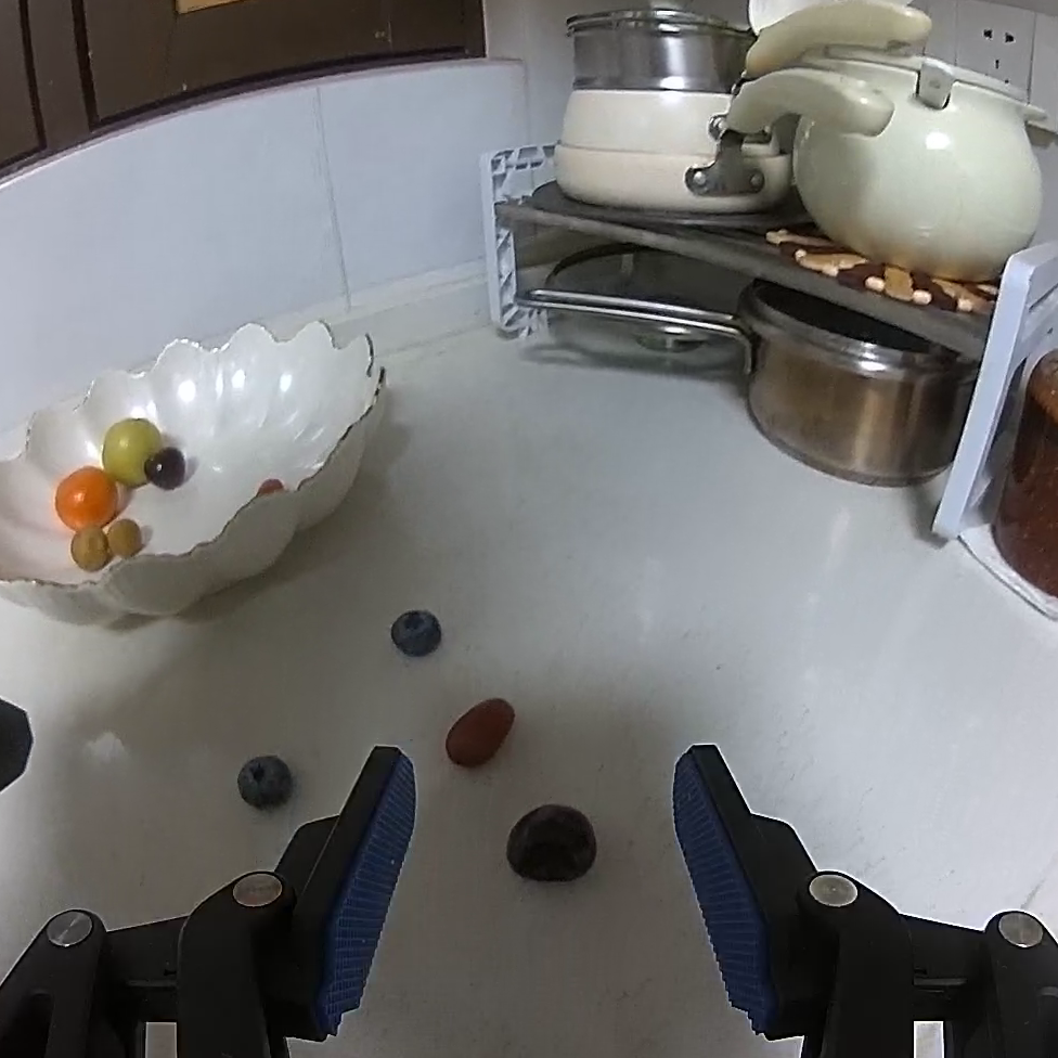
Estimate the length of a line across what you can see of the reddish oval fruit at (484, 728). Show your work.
Physical span ≈ 3.2 cm
Edge pixels: (452, 761), (509, 703)
Apparent span = sqrt((509 - 452)^2 + (761 - 703)^2) = 81 px
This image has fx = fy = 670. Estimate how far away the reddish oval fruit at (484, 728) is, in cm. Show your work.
Distance from the camera = focal length * physical span / apparent span = 670 * 3.2 / 81 = 26.5 cm
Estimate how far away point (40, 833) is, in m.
0.22
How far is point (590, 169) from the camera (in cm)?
38.9
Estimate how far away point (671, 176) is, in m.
0.36
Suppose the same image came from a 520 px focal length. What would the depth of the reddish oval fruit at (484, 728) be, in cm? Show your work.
Distance from the camera = focal length * physical span / apparent span = 520 * 3.2 / 81 = 20.5 cm
